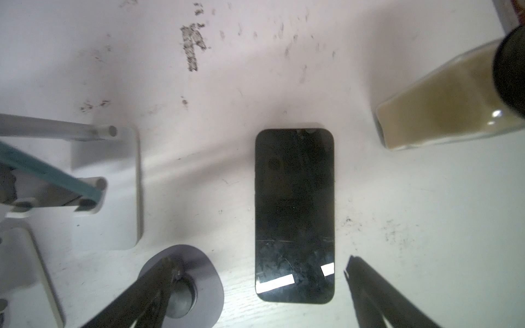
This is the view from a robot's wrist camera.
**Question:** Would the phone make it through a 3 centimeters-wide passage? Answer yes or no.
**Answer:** no

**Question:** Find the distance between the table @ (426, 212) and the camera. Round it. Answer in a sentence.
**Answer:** It's roughly 17 centimeters from the lens.

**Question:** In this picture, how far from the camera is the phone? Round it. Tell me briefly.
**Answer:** Maybe 17 centimeters.

